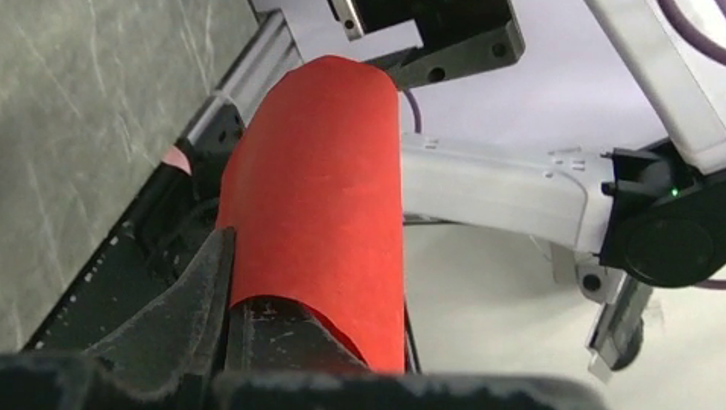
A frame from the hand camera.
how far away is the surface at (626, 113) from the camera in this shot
76.5 centimeters
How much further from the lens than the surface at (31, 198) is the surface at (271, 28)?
34.7 centimeters
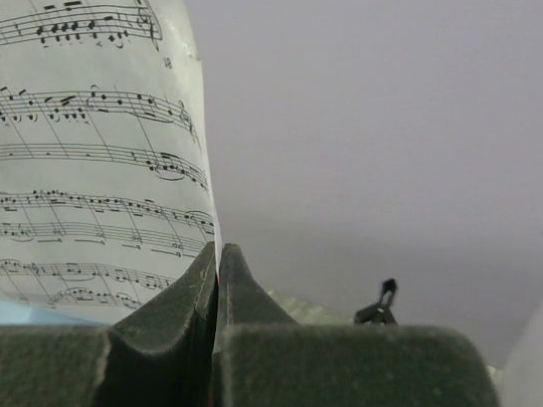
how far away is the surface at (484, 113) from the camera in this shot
46.9 centimeters
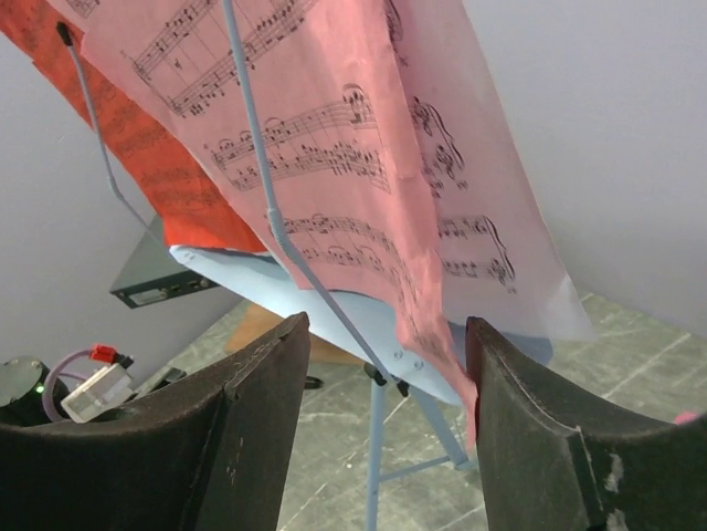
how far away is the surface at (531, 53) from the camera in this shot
56.4 centimeters
